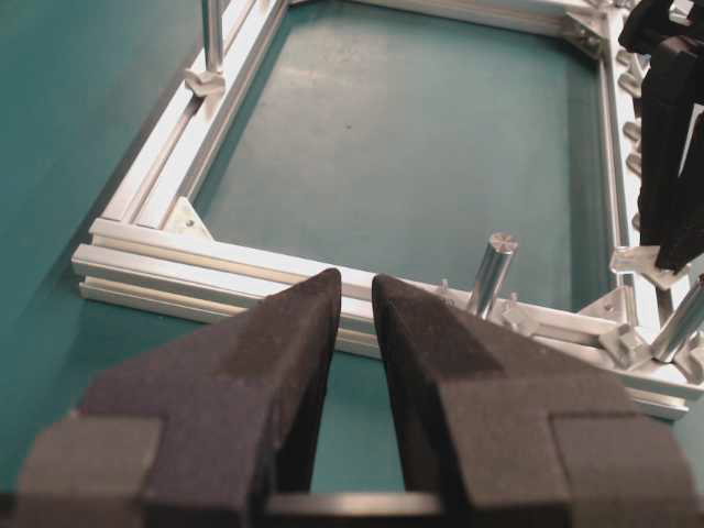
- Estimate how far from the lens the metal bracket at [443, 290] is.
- 35.1 cm
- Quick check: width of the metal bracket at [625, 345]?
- 1.7 cm
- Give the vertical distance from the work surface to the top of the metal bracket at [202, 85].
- 3.7 cm
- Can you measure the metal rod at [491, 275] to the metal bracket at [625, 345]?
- 8.1 cm
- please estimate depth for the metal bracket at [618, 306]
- 35.8 cm
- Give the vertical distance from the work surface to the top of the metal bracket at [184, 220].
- 2.0 cm
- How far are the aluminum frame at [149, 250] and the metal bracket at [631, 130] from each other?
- 30.4 cm
